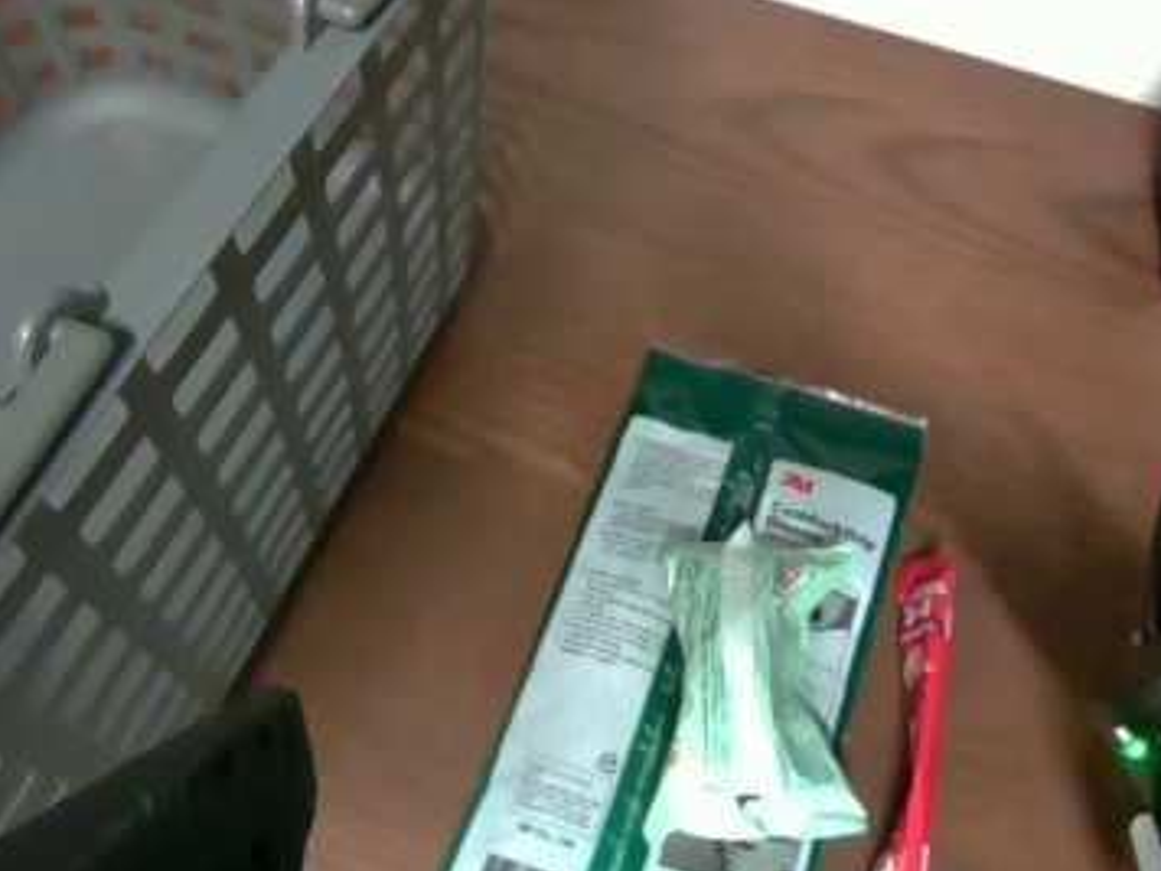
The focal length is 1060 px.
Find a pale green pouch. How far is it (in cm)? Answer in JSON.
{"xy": [754, 778], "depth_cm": 39.0}
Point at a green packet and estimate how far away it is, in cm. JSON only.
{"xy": [774, 455], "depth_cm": 49.5}
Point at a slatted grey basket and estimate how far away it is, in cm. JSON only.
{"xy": [86, 11], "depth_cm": 49.9}
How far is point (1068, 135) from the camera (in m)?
0.64
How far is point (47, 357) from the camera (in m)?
0.19
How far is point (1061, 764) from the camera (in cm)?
45.3
